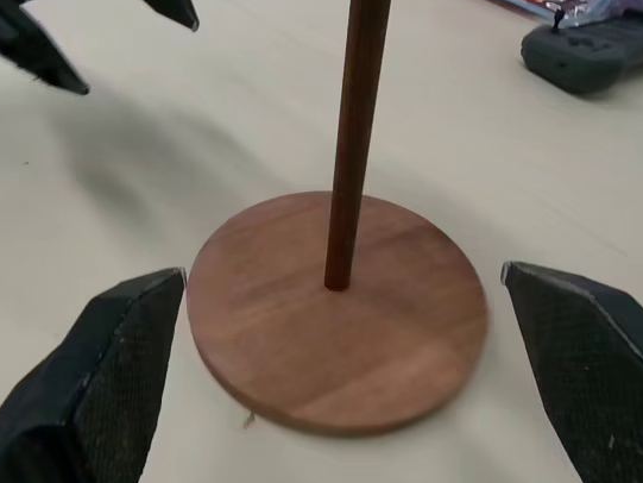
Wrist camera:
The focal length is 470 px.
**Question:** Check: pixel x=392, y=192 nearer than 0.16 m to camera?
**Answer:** no

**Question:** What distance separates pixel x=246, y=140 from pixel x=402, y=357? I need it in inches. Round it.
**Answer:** 7 in

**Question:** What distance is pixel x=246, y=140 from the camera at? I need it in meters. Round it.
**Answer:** 0.32 m

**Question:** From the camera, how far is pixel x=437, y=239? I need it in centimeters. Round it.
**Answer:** 25 cm

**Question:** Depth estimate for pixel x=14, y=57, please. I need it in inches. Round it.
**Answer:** 7 in

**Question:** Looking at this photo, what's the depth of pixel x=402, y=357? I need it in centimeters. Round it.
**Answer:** 20 cm

